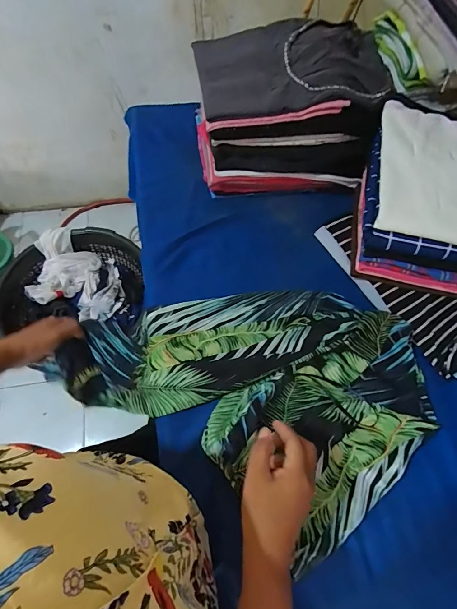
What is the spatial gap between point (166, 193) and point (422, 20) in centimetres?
50.2

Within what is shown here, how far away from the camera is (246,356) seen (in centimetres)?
49.0

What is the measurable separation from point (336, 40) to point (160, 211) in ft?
1.296

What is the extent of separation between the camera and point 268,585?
284 millimetres

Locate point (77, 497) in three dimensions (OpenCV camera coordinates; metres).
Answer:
(-0.095, 0.122, 0.213)

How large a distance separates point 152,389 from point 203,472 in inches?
4.98

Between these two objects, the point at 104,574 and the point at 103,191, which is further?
the point at 103,191

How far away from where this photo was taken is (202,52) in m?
0.574

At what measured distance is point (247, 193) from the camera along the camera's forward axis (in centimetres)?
61.3

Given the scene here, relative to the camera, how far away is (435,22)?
522 millimetres

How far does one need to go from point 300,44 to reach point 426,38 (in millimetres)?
200

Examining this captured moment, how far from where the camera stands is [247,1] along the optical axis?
104.4cm

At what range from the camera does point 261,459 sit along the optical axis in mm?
336

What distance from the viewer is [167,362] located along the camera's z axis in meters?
0.468

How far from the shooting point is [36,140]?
1424mm

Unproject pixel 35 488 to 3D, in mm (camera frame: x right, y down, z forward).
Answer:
(-113, 108, 198)

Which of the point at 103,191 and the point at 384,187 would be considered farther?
the point at 103,191

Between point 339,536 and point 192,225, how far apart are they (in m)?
0.474

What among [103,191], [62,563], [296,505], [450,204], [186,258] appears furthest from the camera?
[103,191]

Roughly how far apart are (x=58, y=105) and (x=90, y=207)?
46.2 cm

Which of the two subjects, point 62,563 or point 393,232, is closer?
point 62,563

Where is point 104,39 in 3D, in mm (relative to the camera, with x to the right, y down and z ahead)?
(-396, -850, 1081)

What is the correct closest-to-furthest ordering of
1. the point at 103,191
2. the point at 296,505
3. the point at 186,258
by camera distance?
the point at 296,505 → the point at 186,258 → the point at 103,191
